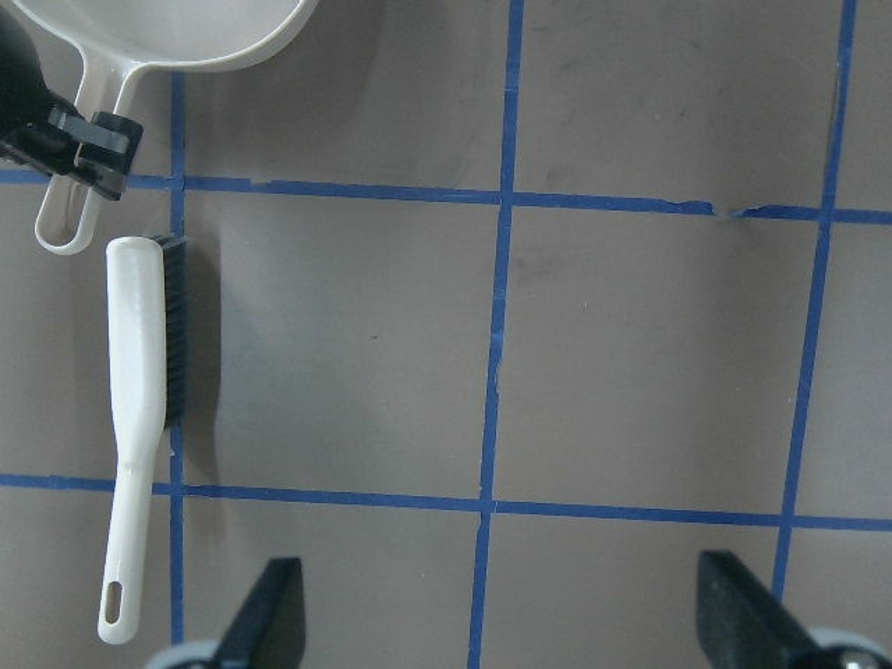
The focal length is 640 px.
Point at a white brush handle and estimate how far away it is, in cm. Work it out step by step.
Pixel: (137, 347)
Endpoints: (128, 639), (138, 238)
Span in the image = sqrt((138 - 128)**2 + (639 - 238)**2) = 401 px
Physical span ~ 27.3 cm
Distance from the camera = focal length * physical span / span in the image = 640 * 27.3 / 401 = 43.6 cm
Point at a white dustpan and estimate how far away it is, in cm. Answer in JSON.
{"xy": [126, 38], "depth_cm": 46.4}
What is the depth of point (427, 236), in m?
0.481
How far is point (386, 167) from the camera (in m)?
0.475
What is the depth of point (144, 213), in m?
0.482
